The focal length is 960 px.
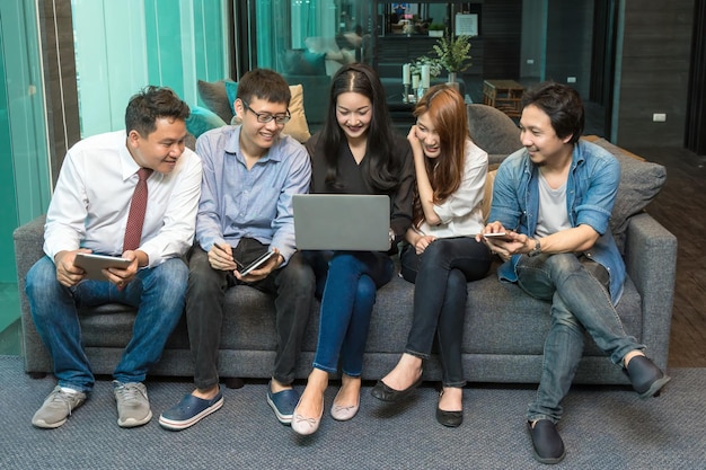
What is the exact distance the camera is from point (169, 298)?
3.06 m

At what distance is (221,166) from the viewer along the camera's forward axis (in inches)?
131

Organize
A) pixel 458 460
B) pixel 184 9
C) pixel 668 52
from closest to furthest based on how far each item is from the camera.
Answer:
pixel 458 460
pixel 184 9
pixel 668 52

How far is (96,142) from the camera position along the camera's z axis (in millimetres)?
3188

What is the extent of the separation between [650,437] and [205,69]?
4.11 m

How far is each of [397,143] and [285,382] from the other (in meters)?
0.90

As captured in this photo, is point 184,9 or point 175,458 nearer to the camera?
point 175,458

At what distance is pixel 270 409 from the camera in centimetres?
315

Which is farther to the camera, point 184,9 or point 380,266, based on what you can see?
point 184,9

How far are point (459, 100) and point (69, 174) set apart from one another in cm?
131

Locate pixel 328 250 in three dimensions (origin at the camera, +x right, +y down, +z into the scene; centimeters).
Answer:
(-8, 5, 321)

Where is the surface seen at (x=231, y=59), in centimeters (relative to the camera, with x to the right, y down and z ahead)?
(-90, -130, 709)

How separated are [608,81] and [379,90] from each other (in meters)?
6.45

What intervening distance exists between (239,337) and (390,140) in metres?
0.85

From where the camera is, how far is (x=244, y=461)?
2.80 m

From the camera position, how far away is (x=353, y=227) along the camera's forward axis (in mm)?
2949

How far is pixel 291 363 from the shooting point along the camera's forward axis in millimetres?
3129

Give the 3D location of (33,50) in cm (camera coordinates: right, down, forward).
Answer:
(-124, -72, 372)

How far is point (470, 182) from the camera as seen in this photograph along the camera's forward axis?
10.7ft

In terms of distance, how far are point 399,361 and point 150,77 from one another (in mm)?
2510

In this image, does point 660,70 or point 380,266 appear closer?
point 380,266

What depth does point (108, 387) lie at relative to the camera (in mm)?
3311

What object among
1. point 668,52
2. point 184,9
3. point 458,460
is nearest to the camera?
point 458,460
